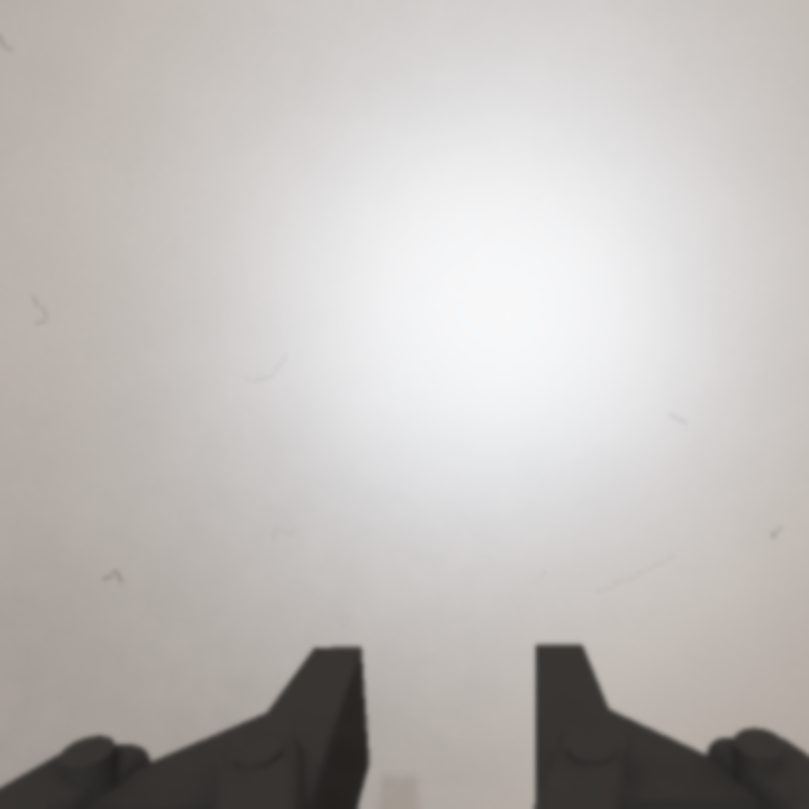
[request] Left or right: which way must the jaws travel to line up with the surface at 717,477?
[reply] Right, as far as I can tell.
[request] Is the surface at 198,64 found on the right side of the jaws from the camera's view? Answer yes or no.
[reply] No
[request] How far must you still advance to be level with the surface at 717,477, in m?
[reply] Around 0.037 m to go.
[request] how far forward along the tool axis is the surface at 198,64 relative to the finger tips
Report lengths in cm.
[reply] 3.6 cm more.
